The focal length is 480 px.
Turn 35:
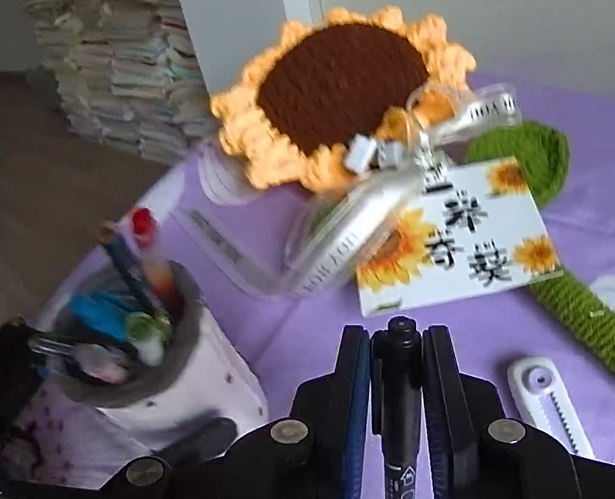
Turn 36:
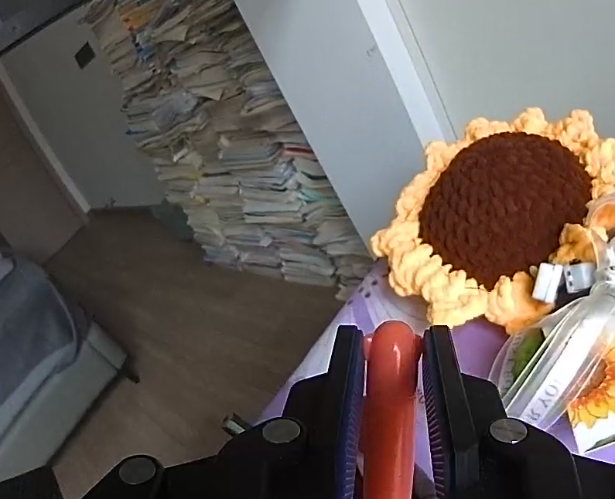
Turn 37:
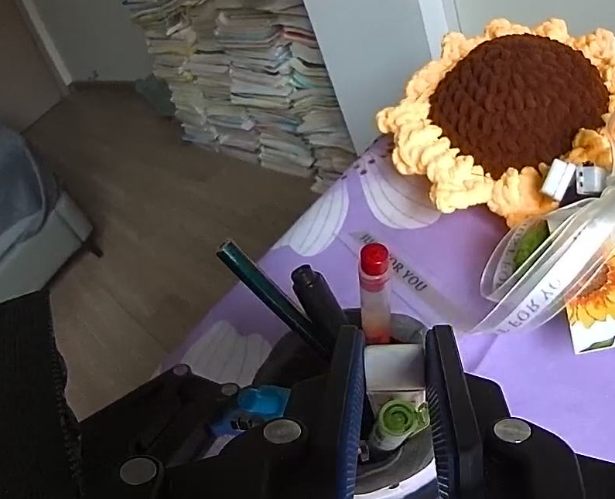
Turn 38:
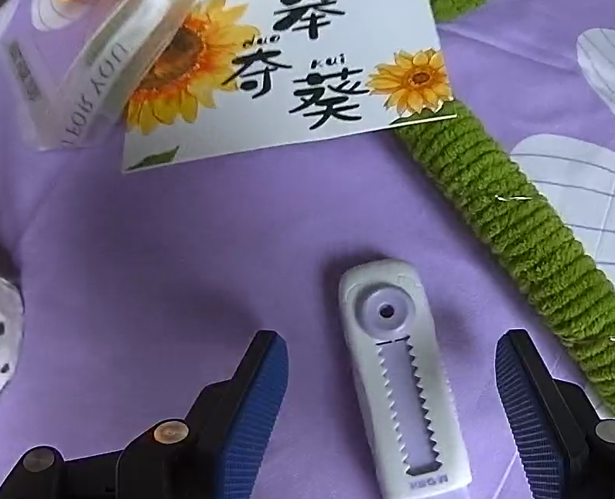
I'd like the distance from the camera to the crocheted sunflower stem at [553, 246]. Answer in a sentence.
The crocheted sunflower stem at [553, 246] appears at a camera distance of 11.6 cm.

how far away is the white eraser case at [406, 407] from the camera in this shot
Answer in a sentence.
Measured from the camera, the white eraser case at [406, 407] is 11.6 cm away.

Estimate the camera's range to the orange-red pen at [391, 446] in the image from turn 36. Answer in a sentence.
The camera sees the orange-red pen at [391, 446] in the image from turn 36 at a depth of 11.1 cm.

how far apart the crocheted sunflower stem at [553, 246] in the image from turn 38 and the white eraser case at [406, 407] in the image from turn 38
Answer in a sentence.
Between the crocheted sunflower stem at [553, 246] in the image from turn 38 and the white eraser case at [406, 407] in the image from turn 38, the distance is 5.9 cm.

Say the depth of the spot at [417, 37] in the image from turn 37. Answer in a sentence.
The spot at [417, 37] in the image from turn 37 lies at roughly 63.1 cm from the camera.

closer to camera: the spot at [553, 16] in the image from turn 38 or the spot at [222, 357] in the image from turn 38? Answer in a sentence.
Comparing the spot at [553, 16] in the image from turn 38 and the spot at [222, 357] in the image from turn 38, the smaller distance from the camera belongs to the spot at [222, 357] in the image from turn 38.

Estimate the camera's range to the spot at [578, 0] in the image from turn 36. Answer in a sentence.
The camera sees the spot at [578, 0] in the image from turn 36 at a depth of 44.0 cm.

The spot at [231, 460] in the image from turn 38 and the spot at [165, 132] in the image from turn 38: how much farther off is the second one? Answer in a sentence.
The depth of the spot at [165, 132] in the image from turn 38 exceeds that of the spot at [231, 460] in the image from turn 38 by 6.7 cm.

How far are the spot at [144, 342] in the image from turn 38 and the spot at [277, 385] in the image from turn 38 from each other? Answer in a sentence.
Going straight from the spot at [144, 342] in the image from turn 38 to the spot at [277, 385] in the image from turn 38 covers 5.6 cm.

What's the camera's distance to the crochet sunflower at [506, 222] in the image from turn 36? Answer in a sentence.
The range from the camera to the crochet sunflower at [506, 222] in the image from turn 36 is 28.4 cm.

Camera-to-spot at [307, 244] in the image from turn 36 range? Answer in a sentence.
The camera sees the spot at [307, 244] in the image from turn 36 at a depth of 124.9 cm.

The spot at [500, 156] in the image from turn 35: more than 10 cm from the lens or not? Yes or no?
Yes.

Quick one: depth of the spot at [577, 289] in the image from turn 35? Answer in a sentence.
The spot at [577, 289] in the image from turn 35 lies at roughly 21.7 cm from the camera.

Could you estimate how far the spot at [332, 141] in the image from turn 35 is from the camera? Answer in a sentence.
The estimated depth of the spot at [332, 141] in the image from turn 35 from the camera is 31.9 cm.

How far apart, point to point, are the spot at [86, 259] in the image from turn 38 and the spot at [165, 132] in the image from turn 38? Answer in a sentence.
From the spot at [86, 259] in the image from turn 38 to the spot at [165, 132] in the image from turn 38 it is 5.6 cm.

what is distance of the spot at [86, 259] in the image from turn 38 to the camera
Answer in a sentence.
The distance between the lens and the spot at [86, 259] in the image from turn 38 is 16.4 cm.

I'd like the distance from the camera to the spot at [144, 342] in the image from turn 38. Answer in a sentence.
The z-distance from the camera to the spot at [144, 342] in the image from turn 38 is 14.9 cm.

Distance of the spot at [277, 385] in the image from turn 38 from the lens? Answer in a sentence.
The camera is separated from the spot at [277, 385] in the image from turn 38 by 11.6 cm.

